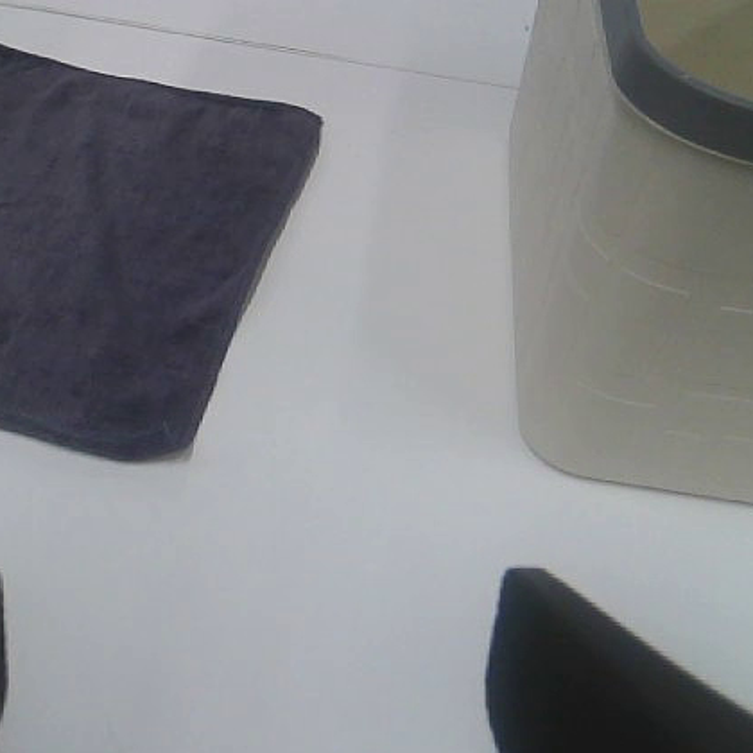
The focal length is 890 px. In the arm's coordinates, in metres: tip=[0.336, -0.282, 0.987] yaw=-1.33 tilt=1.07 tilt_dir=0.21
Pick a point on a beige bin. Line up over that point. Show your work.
Beige bin: pixel (669, 305)
Where the gripper would land: below the picture
Error right in the picture ≈ 0.170 m
Error up in the picture ≈ 0.193 m
Picture right, in the arm's axes = (cos(yaw), sin(yaw)) = (cos(-1.33), sin(-1.33)) = (0.238, -0.971)
Picture up, in the arm's axes = (-sin(yaw), cos(yaw)) = (0.971, 0.238)
Move = error right × picture right + error up × picture up = 0.170 × (0.238, -0.971) + 0.193 × (0.971, 0.238) = (0.228, -0.119) m
Goal = tip + move = (0.336, -0.282) + (0.228, -0.119) = (0.564, -0.401) m
Length of the move = √(0.228² + (-0.119)²) = 0.257 m
Lined up before moving (within 0.02 m)? 0.257 ≥ 0.02, so no
